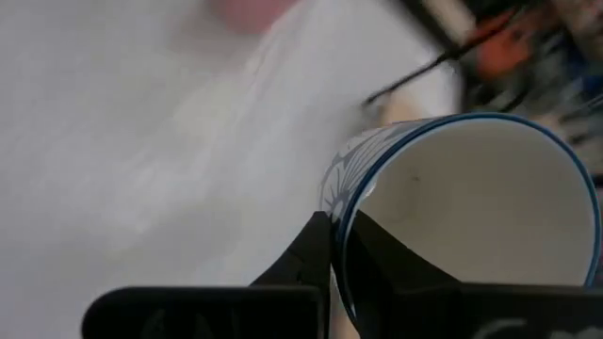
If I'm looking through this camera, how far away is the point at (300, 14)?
36.7 cm
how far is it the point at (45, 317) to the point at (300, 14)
36.7 cm
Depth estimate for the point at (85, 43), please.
22.6 cm
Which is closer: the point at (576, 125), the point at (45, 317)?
the point at (45, 317)
